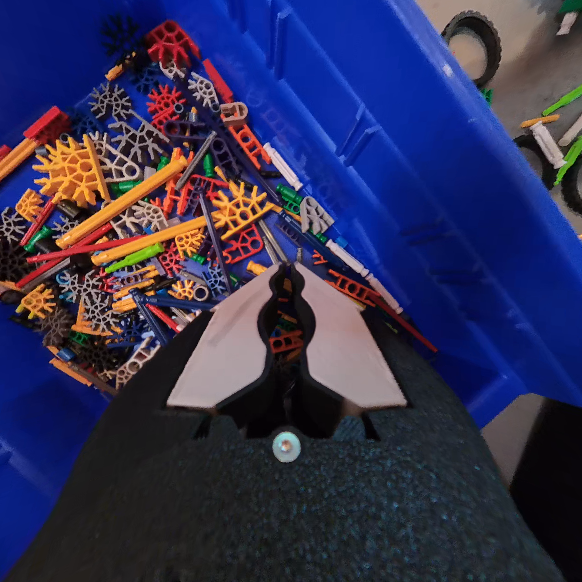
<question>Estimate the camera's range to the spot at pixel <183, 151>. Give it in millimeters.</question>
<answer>around 151 mm</answer>
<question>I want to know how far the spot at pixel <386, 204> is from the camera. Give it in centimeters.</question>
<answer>around 10.8 cm</answer>
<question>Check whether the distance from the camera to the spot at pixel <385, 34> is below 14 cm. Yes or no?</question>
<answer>yes</answer>
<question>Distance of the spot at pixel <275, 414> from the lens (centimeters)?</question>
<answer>around 15.5 cm</answer>
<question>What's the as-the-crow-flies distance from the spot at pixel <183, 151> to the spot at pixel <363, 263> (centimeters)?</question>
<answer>around 13.4 cm</answer>
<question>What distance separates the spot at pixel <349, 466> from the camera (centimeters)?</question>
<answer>around 4.8 cm</answer>
